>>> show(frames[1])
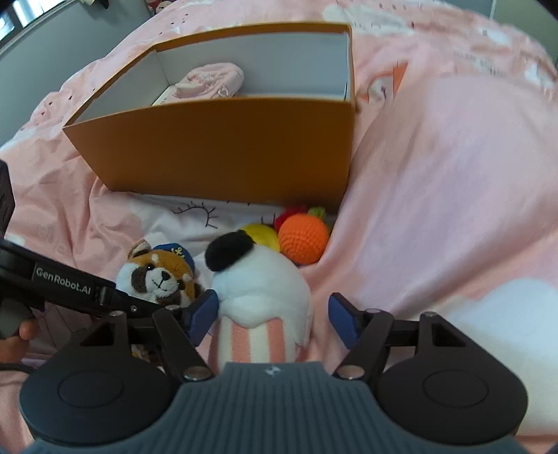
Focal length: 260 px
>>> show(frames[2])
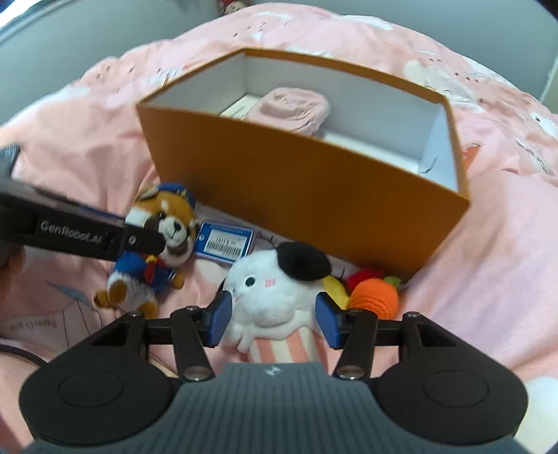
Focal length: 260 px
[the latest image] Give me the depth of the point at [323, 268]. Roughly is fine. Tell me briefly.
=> Roughly 17 cm.
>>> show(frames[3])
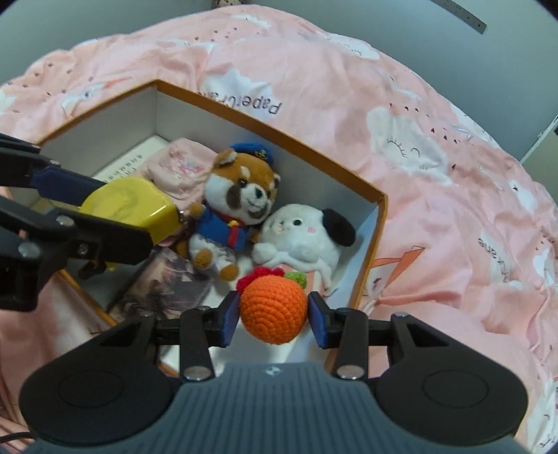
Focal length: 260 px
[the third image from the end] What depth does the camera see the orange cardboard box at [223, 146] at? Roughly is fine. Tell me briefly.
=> Close to 20 cm.
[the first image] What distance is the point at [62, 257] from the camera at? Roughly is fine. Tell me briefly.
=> 24 cm or so.
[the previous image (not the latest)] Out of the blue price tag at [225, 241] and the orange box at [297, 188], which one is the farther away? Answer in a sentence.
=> It would be the blue price tag.
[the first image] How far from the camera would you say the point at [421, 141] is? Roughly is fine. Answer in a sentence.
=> It's about 16 cm away.
